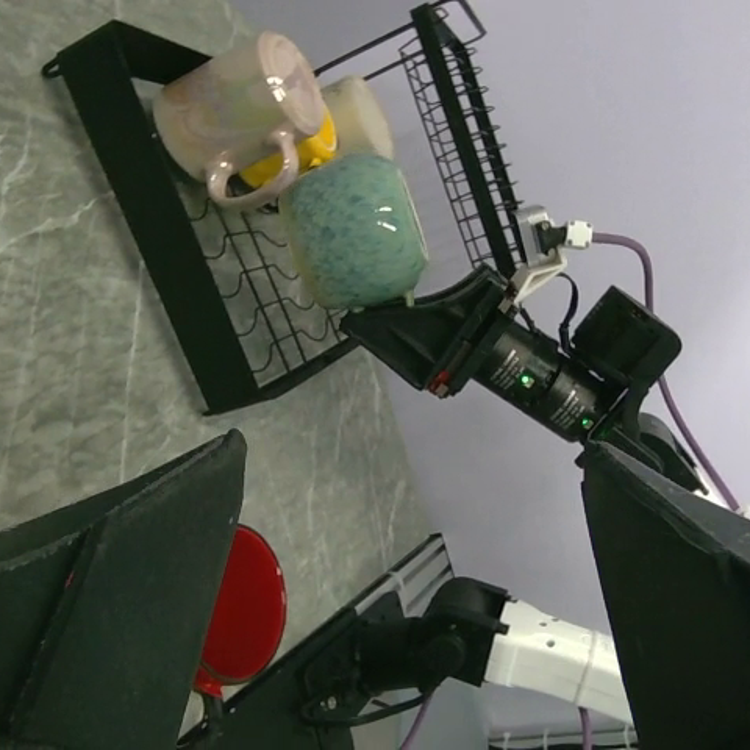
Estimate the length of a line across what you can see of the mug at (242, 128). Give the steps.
Real size ~ 13.4 cm
Endpoints: (179, 165), (316, 86)
Size in pixels = sqrt((316 - 179)**2 + (165 - 86)**2) = 158 px
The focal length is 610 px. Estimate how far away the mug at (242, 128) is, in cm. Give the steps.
Distance from the camera = focal length * real size / size in pixels = 610 * 13.4 / 158 = 51.7 cm
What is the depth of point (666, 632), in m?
0.09
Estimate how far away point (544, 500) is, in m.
0.83
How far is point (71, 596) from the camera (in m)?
0.08
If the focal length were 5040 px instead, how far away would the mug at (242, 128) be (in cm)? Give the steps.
Distance from the camera = focal length * real size / size in pixels = 5040 * 13.4 / 158 = 427.4 cm
